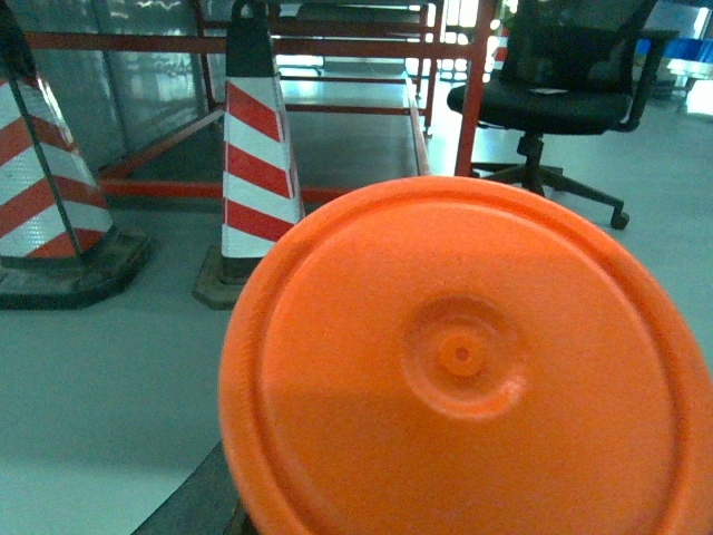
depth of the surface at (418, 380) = 7.1 cm.
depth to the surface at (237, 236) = 109.8 cm.
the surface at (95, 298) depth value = 110.3 cm.
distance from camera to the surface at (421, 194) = 6.8 cm.
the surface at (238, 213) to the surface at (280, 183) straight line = 12.4 cm.
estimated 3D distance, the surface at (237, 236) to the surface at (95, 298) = 38.6 cm.
